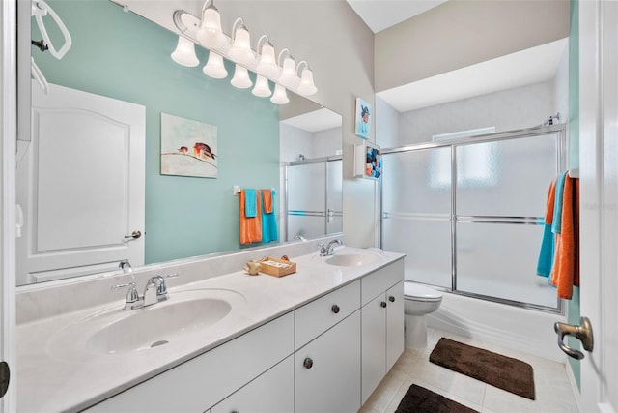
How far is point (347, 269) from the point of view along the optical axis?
1.51 metres

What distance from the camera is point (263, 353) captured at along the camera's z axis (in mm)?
867

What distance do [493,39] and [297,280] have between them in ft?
8.36

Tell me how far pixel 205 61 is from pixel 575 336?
165 cm

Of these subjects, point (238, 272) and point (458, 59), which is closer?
point (238, 272)

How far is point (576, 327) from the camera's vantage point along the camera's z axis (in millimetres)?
571

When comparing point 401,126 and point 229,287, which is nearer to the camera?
point 229,287

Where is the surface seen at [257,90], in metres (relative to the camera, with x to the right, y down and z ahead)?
(-0.31, -0.70, 1.57)

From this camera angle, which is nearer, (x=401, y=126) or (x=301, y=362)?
(x=301, y=362)

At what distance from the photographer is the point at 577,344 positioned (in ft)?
5.52

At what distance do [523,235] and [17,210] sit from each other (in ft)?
9.97

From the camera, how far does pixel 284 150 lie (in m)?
1.79

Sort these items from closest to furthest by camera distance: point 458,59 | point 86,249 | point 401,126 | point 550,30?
point 86,249, point 550,30, point 458,59, point 401,126

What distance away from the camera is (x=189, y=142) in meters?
1.23

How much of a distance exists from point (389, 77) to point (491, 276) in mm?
2162

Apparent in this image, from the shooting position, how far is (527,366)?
190 centimetres

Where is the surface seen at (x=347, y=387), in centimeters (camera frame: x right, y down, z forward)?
(19, 89, 128)

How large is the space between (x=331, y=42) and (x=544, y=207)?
2.23m

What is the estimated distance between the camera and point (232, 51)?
136 cm

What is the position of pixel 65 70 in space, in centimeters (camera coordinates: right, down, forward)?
(-84, -47, 90)

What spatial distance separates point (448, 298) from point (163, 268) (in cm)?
245

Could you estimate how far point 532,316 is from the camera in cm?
208

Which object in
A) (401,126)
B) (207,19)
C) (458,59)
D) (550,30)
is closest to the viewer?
(207,19)
